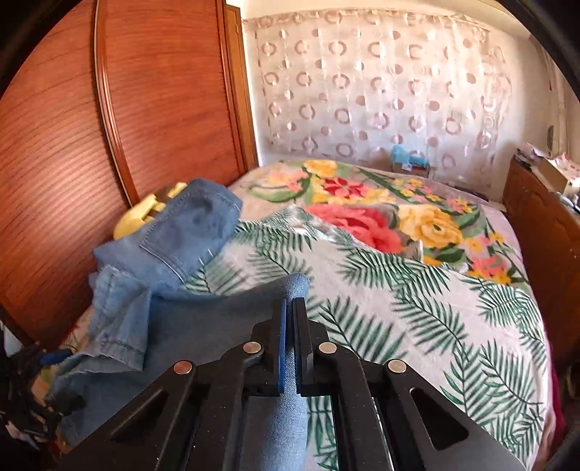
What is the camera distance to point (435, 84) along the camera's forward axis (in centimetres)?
108.8

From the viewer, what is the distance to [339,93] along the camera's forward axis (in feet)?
4.793

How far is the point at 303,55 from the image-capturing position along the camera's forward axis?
1.333m

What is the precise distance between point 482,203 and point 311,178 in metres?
1.044

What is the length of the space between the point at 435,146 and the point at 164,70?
1807mm

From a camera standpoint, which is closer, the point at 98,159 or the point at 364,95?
the point at 98,159

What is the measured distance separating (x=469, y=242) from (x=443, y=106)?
116.8cm

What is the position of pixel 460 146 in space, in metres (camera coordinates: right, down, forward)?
(1.332, -0.779, 1.278)

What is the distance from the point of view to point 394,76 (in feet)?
3.955

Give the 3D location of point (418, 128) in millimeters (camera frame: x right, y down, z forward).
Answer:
(997, -915, 1384)

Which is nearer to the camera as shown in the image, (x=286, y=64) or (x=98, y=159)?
(x=98, y=159)

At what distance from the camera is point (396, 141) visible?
1532 mm

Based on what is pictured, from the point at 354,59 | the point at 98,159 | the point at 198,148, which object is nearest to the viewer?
the point at 98,159

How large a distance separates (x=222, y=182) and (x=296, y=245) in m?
0.849

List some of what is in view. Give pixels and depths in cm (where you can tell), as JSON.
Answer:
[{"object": "floral blanket", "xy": [380, 213], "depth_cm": 91.5}, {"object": "palm-leaf blanket", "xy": [417, 307]}, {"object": "blue denim jeans", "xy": [218, 319]}]

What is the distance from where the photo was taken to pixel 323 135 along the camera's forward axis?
174.5 centimetres

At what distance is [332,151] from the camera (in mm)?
1804

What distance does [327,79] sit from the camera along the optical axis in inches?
55.68
